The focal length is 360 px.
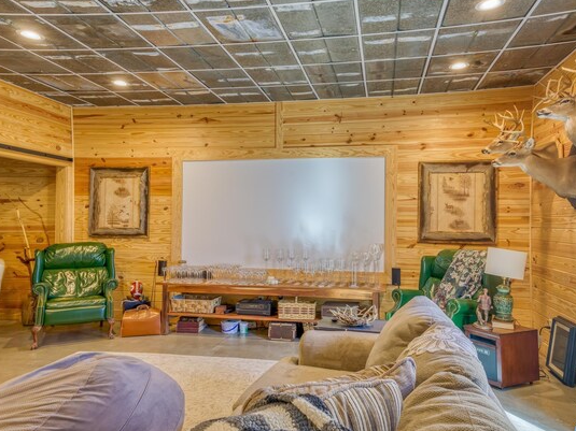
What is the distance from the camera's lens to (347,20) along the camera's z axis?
9.30 feet

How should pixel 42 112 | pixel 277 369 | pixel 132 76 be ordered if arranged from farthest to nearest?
pixel 42 112, pixel 132 76, pixel 277 369

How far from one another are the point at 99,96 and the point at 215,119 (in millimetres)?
1479

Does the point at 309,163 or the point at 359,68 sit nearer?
the point at 359,68

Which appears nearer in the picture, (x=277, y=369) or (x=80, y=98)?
(x=277, y=369)

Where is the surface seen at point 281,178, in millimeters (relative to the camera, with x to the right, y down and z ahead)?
(-81, -482, 4801)

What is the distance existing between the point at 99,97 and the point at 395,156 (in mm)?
3885

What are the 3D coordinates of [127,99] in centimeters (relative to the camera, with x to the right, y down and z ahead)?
(-211, -153, 486)

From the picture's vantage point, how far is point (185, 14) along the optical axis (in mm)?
2786

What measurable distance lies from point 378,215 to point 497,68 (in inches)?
78.8

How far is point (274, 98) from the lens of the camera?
4.72 metres

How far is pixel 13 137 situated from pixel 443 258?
205 inches

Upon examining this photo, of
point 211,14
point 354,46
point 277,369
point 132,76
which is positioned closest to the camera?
point 277,369

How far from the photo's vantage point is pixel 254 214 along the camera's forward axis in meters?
4.84

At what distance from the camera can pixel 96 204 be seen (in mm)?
5256

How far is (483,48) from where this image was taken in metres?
3.24

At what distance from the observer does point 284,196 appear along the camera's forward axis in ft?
15.7

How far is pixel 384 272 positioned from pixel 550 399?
203 centimetres

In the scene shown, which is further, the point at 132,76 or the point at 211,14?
the point at 132,76

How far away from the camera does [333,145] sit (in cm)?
470

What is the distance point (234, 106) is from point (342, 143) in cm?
157

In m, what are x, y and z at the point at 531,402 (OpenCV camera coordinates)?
(1.87, 1.44, 2.76)

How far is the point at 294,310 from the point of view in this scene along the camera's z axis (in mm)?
4285
